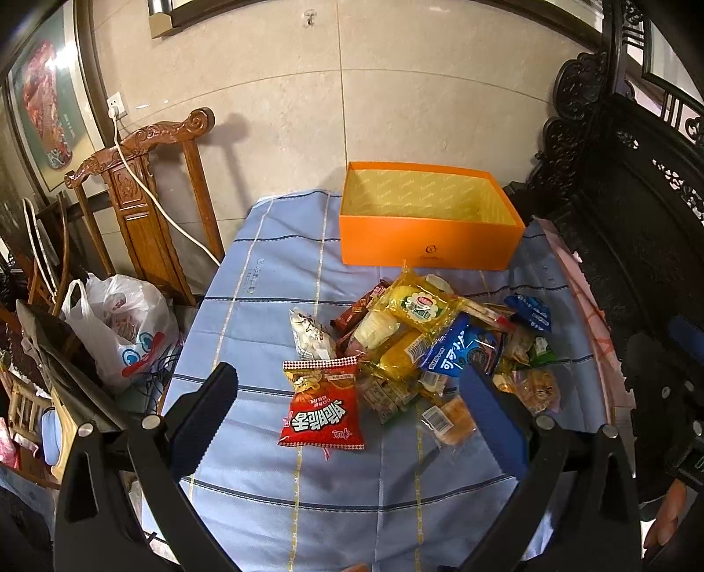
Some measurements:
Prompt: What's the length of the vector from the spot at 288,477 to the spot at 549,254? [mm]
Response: Somewhere around 667mm.

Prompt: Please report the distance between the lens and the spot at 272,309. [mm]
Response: I'd say 449mm.

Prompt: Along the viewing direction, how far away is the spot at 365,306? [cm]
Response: It's roughly 43cm from the lens.

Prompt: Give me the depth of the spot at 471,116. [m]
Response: Looks like 0.46m.

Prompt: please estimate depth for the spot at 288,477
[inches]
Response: I'd estimate 11in.

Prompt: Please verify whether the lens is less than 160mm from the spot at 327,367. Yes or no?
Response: No

